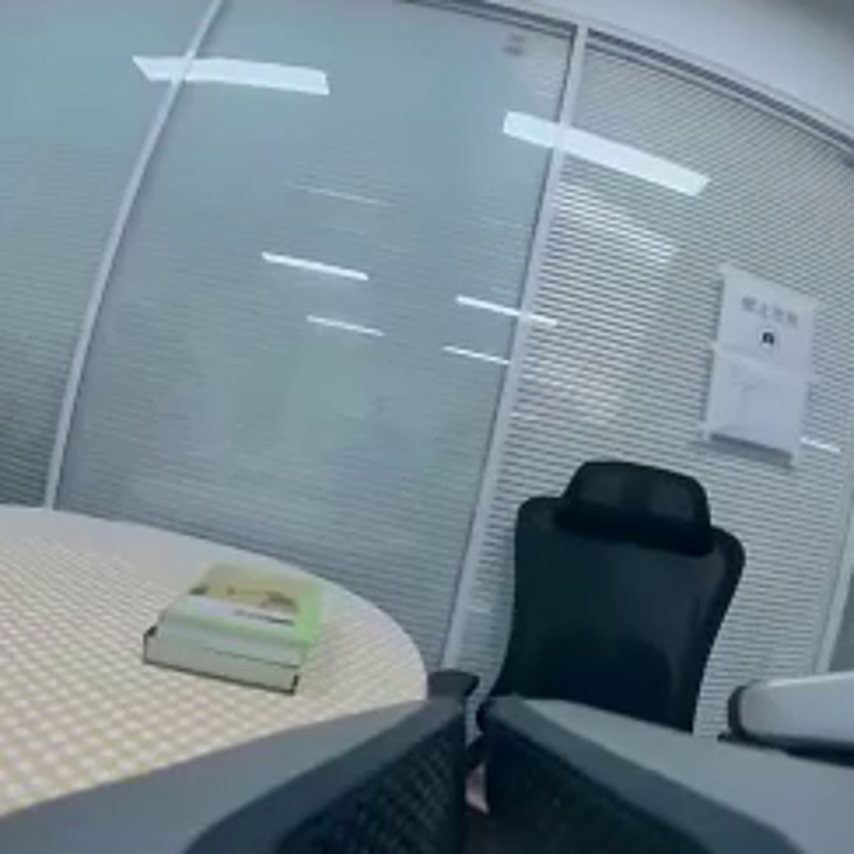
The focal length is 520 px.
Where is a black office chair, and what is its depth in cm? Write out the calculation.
Position in the image: (617, 603)
Opposite edges: (517, 572), (728, 608)
Size in pixels = sqrt((728 - 517)**2 + (608 - 572)**2) = 214 px
Real size ~ 47.4 cm
Depth = focal length * real size / size in pixels = 520 * 47.4 / 214 = 115.2 cm
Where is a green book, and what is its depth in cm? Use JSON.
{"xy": [239, 624], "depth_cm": 51.8}
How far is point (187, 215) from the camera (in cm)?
123.9
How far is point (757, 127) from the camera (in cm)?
137.5
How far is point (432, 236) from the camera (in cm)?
128.8
